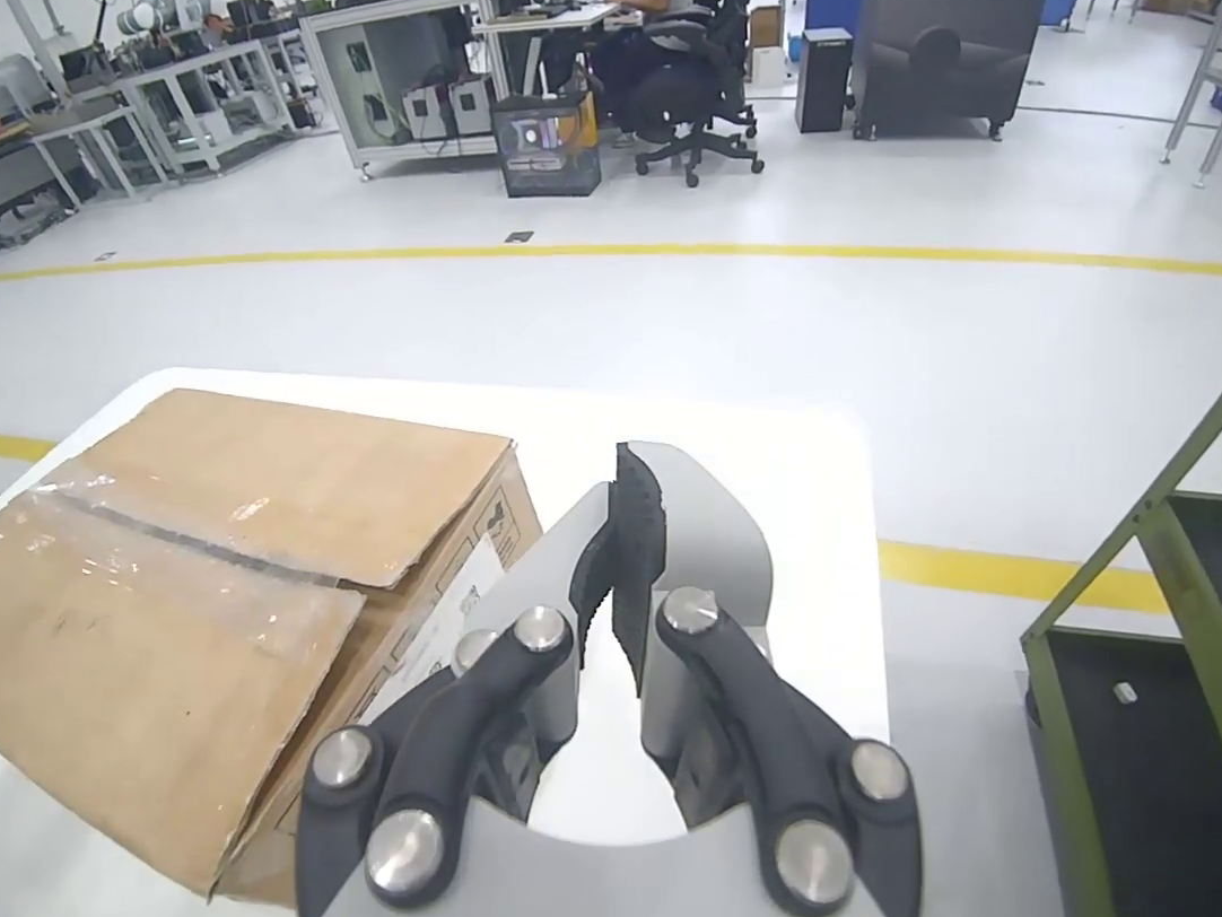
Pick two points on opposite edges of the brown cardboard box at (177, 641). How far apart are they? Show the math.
True size ~ 24.1 cm
Endpoints: (67, 806), (333, 412)
Apparent size = sqrt((333 - 67)**2 + (806 - 412)**2) = 475 px
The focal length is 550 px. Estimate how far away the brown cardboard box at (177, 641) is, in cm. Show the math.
Depth = focal length * true size / apparent size = 550 * 24.1 / 475 = 27.9 cm
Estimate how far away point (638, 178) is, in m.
2.842
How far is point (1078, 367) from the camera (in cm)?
148.0
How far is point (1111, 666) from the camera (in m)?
0.791
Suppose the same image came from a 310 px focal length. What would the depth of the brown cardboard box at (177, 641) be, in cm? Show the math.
Depth = focal length * true size / apparent size = 310 * 24.1 / 475 = 15.7 cm
